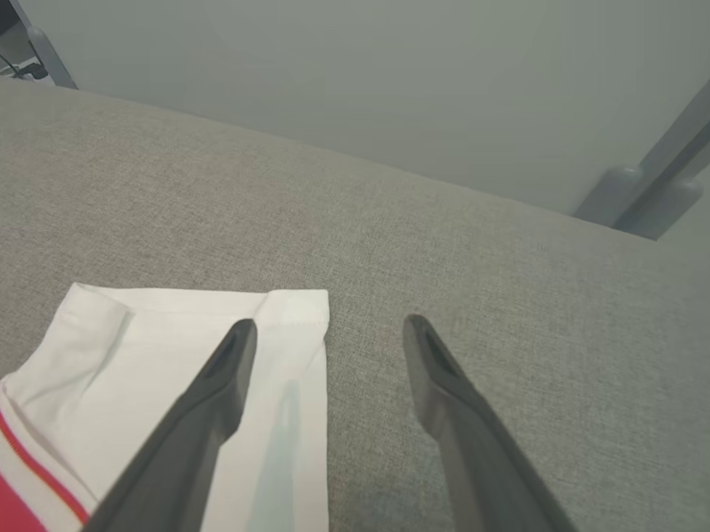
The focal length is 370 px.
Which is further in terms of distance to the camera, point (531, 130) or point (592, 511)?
point (531, 130)

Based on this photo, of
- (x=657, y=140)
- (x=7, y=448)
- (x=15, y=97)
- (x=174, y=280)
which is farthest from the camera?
(x=657, y=140)

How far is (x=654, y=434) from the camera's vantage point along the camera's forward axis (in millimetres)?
145

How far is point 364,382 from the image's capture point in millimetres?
146

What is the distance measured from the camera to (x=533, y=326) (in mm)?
170

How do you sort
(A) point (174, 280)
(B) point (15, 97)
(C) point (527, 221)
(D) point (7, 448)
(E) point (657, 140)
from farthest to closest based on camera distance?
(E) point (657, 140), (B) point (15, 97), (C) point (527, 221), (A) point (174, 280), (D) point (7, 448)

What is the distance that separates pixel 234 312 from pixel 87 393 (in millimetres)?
66

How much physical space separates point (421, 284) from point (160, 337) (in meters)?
0.12

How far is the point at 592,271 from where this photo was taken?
0.638 feet

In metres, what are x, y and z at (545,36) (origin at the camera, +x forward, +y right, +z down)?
(0.387, 0.187, -0.226)

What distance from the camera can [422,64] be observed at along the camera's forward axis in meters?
0.45

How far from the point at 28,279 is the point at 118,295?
49mm

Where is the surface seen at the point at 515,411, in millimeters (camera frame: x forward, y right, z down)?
(145, 63, 58)

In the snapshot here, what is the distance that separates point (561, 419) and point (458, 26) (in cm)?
40.6

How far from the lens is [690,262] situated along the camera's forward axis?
20.7cm

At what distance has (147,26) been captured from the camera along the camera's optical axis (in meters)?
0.51

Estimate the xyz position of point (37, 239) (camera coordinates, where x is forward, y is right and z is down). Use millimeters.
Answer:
(178, -167, -14)

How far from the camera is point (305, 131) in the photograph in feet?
1.87

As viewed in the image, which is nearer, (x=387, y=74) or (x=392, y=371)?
(x=392, y=371)

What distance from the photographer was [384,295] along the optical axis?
0.566 ft

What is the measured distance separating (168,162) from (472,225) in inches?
7.33

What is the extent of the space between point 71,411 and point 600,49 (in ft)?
1.66

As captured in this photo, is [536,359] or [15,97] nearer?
[536,359]
